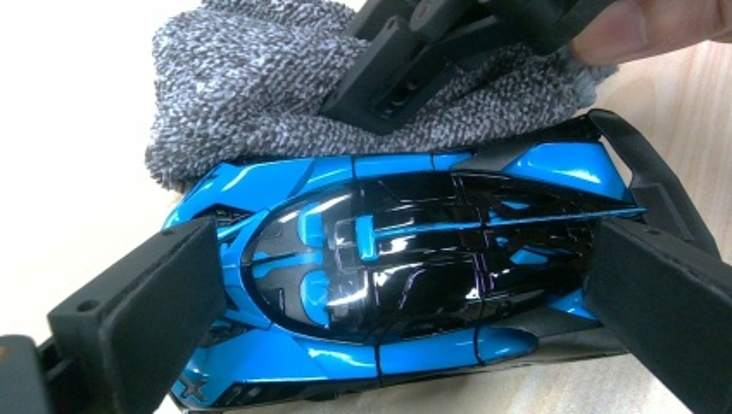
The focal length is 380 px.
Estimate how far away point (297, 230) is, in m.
0.097
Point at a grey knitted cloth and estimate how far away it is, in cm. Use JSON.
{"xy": [254, 56], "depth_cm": 10.5}
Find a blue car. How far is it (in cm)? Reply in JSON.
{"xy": [404, 257], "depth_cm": 8.5}
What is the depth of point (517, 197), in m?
0.099
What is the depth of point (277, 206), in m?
0.102
